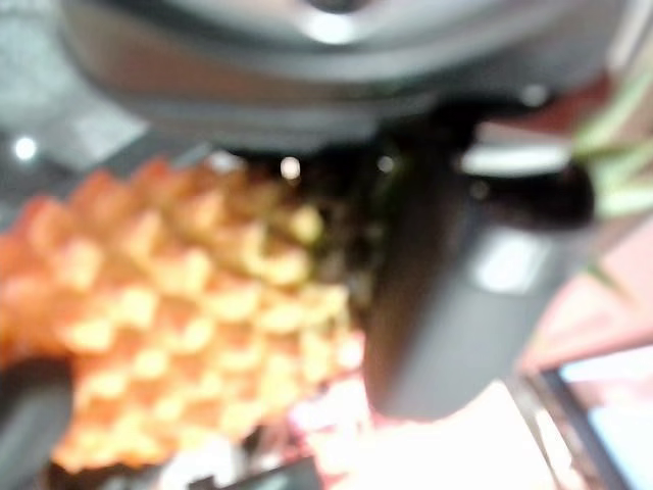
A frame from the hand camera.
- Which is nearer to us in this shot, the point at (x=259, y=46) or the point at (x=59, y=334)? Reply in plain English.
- Of the point at (x=259, y=46) and the point at (x=59, y=334), the camera is closer to the point at (x=259, y=46).
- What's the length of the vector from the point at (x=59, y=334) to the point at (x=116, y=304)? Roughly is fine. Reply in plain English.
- Going straight from the point at (x=59, y=334) to the point at (x=116, y=304) covers 2 centimetres.
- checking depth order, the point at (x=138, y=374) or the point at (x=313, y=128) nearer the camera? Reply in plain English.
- Checking the point at (x=138, y=374) against the point at (x=313, y=128), the one with less depth is the point at (x=313, y=128).
